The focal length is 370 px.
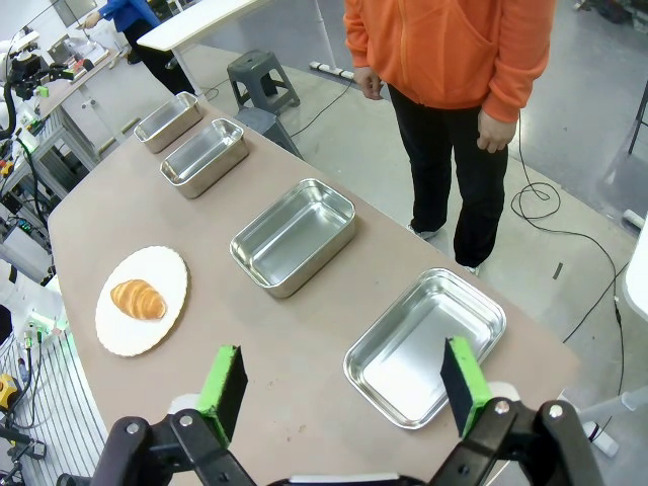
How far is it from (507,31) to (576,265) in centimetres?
113.1

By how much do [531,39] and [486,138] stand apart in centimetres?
25.5

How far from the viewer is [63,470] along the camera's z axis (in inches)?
23.78

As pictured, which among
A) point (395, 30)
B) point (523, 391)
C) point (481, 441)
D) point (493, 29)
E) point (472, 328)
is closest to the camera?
point (481, 441)

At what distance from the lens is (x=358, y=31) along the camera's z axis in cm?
79.4

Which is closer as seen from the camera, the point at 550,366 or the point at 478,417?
the point at 478,417

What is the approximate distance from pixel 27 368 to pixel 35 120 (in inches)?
76.78

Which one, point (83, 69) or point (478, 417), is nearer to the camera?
point (478, 417)

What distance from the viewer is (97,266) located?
70.5 cm

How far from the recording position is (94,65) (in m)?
1.830

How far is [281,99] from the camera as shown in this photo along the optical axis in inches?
89.21

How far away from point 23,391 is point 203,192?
0.796m

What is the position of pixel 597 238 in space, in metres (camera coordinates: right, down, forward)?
(1.197, -0.055, 1.283)

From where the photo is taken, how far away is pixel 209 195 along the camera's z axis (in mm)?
717

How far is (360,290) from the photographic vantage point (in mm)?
521

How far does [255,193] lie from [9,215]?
249.4 cm

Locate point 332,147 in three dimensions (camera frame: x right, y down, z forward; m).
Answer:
(0.047, -0.593, 2.033)

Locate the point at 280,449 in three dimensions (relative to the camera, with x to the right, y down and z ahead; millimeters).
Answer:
(-57, 258, 426)

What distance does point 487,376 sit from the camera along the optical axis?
16.08 inches

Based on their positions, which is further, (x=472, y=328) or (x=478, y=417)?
(x=472, y=328)

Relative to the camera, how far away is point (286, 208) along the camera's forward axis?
59.3 cm

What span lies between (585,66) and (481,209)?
195.2 centimetres

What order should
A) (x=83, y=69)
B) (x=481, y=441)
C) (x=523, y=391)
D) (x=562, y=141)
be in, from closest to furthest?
(x=481, y=441), (x=523, y=391), (x=562, y=141), (x=83, y=69)
